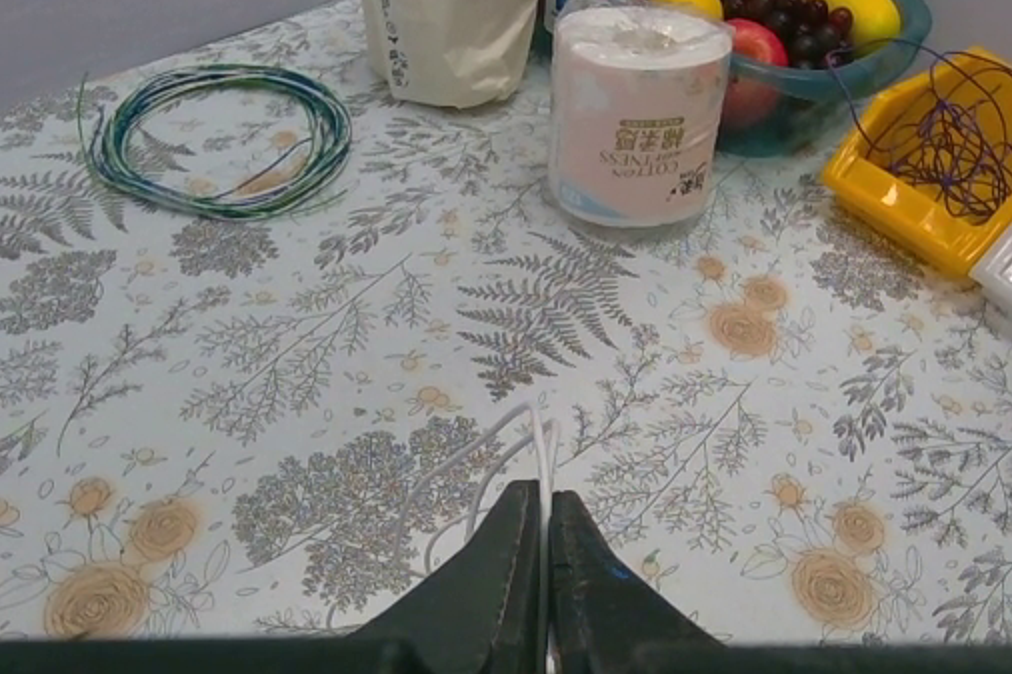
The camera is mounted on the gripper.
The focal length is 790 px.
[request] What's the actual width across the paper roll at <637, 71>? Tell me briefly.
[reply] 10.0 cm
